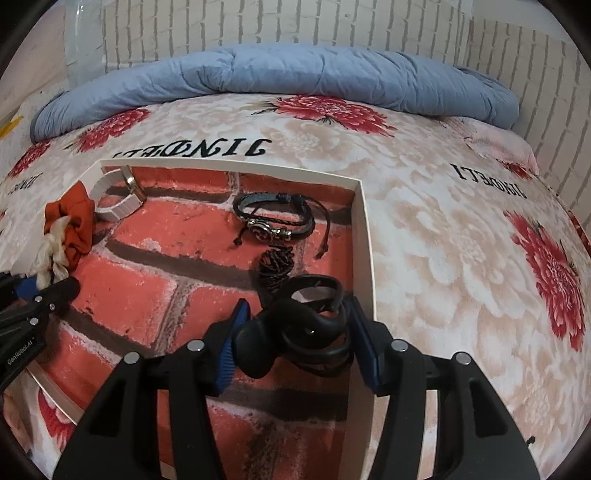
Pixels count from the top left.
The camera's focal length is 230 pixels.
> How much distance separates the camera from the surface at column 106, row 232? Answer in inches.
Its depth is about 6.6 inches.
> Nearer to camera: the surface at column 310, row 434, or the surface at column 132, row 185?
The surface at column 310, row 434 is closer.
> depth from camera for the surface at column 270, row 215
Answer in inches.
About 7.9 inches from the camera.
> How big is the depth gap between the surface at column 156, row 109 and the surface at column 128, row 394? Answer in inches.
Looks like 15.8 inches.
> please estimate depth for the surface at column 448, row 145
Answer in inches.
The camera is 16.1 inches from the surface at column 448, row 145.
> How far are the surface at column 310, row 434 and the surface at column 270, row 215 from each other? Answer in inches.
roughly 6.7 inches
